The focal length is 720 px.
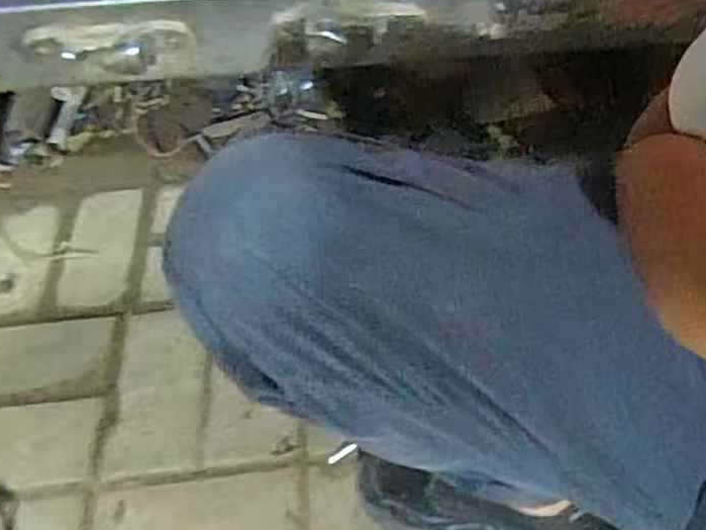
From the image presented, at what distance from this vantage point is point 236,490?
0.72m

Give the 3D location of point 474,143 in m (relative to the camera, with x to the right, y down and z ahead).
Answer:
(0.170, -0.168, 0.965)

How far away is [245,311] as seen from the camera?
359 mm

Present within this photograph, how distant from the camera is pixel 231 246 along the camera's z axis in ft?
1.14

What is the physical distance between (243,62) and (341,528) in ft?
1.56

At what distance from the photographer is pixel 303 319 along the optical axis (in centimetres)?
35.7

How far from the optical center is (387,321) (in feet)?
1.17

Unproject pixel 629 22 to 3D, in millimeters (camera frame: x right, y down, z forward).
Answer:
(293, -256, 715)

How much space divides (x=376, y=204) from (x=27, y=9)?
1.710 ft

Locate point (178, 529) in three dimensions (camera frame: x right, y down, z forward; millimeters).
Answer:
(-156, 242, 712)

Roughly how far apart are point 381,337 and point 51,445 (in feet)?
1.76

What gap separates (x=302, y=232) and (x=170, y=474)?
18.55 inches

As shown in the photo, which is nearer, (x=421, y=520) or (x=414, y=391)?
(x=414, y=391)

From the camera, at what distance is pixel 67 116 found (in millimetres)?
1031

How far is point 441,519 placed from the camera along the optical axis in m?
0.64

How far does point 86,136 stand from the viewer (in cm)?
101.0

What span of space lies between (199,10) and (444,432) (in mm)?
516

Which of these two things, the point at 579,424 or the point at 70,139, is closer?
the point at 579,424

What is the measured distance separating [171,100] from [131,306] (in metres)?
0.33

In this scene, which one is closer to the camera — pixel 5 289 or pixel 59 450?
pixel 59 450

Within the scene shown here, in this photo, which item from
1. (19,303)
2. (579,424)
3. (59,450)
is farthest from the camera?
(19,303)

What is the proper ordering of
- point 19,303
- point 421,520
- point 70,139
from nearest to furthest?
point 421,520 → point 19,303 → point 70,139

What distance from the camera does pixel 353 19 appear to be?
2.339ft
